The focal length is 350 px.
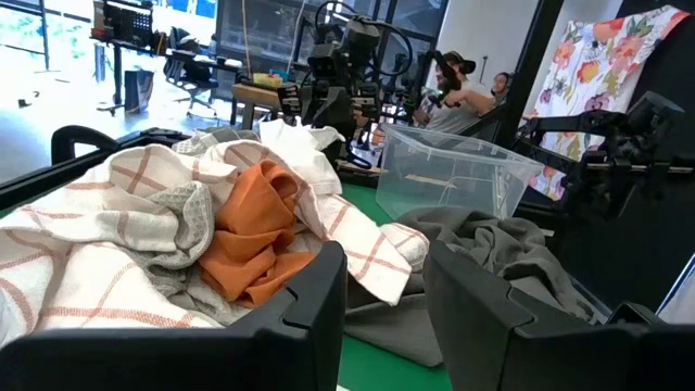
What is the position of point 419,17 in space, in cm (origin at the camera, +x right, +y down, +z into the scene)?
(76.1, -199.2, 385.0)

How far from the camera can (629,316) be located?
15.85 inches

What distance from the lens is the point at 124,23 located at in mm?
3385

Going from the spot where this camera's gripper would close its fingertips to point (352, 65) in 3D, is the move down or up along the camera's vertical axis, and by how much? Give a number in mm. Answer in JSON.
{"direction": "up", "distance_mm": 250}

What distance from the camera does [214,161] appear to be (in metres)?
0.364

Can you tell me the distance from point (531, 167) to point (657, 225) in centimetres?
250.6

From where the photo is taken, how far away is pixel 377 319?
34.9 cm

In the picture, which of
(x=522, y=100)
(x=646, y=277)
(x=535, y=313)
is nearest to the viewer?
(x=535, y=313)

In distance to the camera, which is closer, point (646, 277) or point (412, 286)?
point (412, 286)

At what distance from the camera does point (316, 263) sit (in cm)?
8.7

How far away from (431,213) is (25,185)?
59.5cm

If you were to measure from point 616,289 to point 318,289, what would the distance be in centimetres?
335.0

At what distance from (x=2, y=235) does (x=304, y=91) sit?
464mm

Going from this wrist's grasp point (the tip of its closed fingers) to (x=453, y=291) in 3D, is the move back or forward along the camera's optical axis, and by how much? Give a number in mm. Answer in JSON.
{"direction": "back", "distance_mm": 29}

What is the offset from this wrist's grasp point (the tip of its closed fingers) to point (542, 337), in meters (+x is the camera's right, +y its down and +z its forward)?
(0.018, 0.001, -0.058)

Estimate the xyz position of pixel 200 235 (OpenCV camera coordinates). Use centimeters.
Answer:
(-14.2, 3.4, 33.0)

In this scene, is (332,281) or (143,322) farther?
(143,322)

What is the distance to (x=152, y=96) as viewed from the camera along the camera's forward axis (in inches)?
143.55

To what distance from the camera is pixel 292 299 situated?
0.225 ft

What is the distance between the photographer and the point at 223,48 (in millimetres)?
3585

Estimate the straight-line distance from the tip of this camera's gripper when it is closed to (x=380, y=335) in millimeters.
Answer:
253

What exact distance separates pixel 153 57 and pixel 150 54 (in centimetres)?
3.5

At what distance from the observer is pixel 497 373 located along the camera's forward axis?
62 mm

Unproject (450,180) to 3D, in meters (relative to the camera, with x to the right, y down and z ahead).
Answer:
(0.178, -0.032, 0.628)

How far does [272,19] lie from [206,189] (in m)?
3.657

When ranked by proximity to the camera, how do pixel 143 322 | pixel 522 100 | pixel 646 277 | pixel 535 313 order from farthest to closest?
pixel 646 277
pixel 522 100
pixel 143 322
pixel 535 313

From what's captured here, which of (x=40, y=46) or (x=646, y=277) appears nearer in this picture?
(x=646, y=277)
